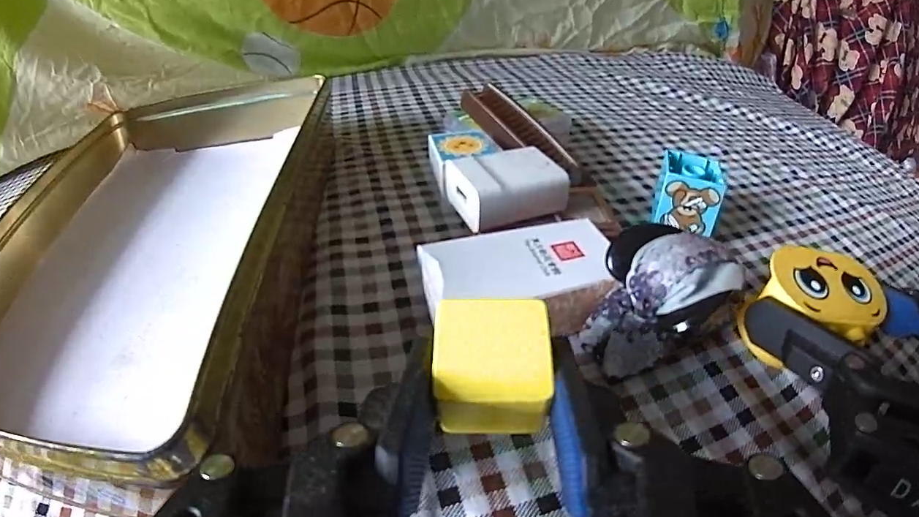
Q: How far should the jaws open to grab the yellow block seen at column 493, row 346, in cm? A rough figure will do.
A: 3
Q: Of the white box seen at column 554, row 263 and the yellow block seen at column 493, row 346, which one is farther from the camera?
A: white box
Q: Give me the range from the camera to the blue picture block seen at column 692, row 188. [cm] A rough figure will do.
A: 20
